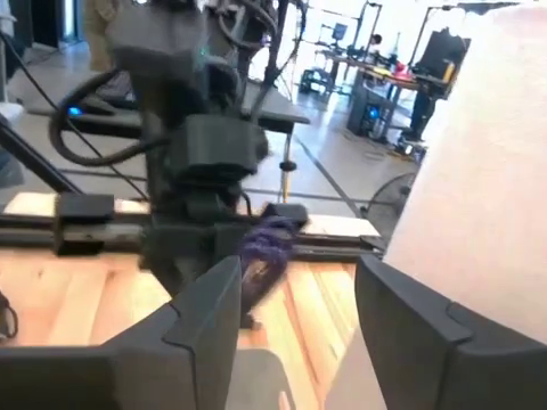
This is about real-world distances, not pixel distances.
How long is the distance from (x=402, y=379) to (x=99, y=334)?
0.471 m

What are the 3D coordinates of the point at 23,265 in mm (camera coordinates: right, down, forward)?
(-371, 90, 534)

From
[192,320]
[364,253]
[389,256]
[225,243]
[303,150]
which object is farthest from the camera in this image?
[303,150]

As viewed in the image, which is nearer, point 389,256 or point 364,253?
point 389,256

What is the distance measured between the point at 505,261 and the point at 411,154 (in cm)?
493.0

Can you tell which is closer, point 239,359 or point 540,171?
point 540,171

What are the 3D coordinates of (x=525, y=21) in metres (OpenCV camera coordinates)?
(0.083, -0.060, 0.122)

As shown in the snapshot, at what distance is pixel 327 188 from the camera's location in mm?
3277

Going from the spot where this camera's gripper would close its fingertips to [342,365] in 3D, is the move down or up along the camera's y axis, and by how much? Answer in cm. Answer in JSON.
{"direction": "down", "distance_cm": 8.4}

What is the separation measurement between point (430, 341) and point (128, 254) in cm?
60.9

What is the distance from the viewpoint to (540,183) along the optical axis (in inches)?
4.68

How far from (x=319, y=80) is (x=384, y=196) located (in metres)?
3.260

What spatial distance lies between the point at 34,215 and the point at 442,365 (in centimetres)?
70.4

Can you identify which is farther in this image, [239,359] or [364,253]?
[364,253]

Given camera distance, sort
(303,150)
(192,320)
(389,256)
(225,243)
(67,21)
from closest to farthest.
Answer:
(192,320), (389,256), (225,243), (303,150), (67,21)

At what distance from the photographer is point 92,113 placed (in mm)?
1006

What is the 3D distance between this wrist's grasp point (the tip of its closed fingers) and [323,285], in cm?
55.9

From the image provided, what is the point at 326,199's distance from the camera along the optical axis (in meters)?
3.048

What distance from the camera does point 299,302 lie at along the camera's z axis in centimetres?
59.6

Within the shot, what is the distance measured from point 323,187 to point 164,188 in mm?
3073

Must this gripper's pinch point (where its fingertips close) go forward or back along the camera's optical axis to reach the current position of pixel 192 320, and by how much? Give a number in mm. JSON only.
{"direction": "back", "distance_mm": 44}

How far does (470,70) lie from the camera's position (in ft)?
0.488

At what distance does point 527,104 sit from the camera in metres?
0.122

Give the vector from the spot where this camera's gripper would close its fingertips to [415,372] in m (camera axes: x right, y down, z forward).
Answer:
(0.020, 0.014, -0.036)

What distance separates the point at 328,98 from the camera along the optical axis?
205.91 inches

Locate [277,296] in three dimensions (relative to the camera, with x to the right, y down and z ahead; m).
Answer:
(0.006, 0.149, 0.598)

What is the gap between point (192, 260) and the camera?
9.77 inches
